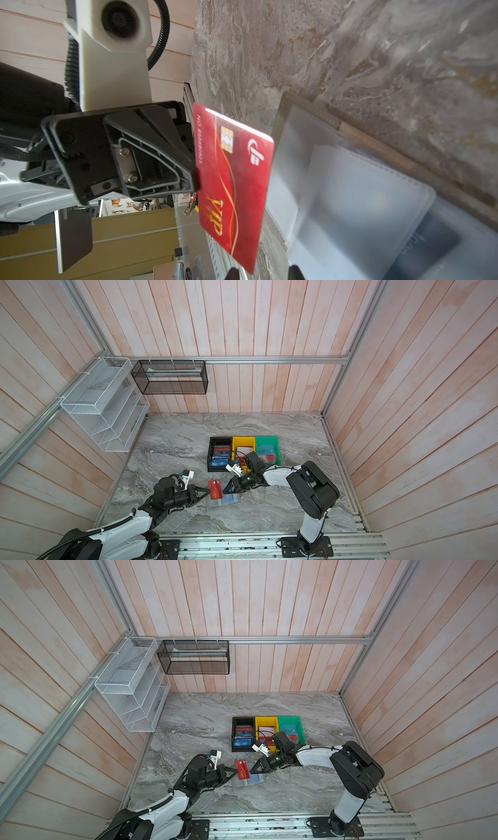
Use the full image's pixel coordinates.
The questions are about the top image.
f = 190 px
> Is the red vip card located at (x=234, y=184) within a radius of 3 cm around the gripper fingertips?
no
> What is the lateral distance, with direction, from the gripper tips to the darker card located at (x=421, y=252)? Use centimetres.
Around 6.5 cm to the right.
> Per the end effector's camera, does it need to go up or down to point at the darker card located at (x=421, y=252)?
Go up.
